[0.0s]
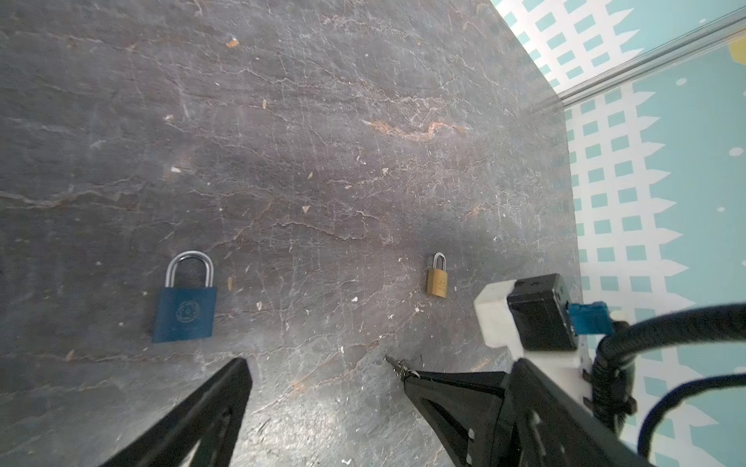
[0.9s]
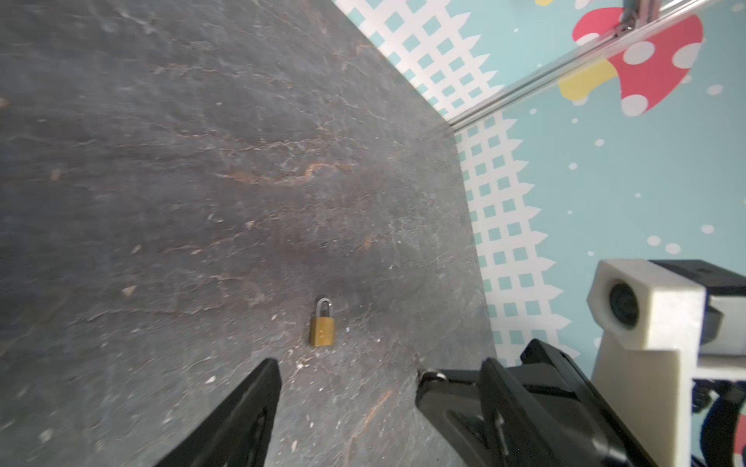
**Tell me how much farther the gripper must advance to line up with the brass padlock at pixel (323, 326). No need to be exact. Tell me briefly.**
122 mm or so.

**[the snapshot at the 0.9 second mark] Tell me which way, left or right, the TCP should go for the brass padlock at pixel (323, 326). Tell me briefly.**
It's left for the brass padlock at pixel (323, 326).

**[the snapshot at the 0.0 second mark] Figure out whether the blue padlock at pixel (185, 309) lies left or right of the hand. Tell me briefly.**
From what I can see, left.

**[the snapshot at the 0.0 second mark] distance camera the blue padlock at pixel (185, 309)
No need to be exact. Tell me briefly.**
I'd say 132 mm.

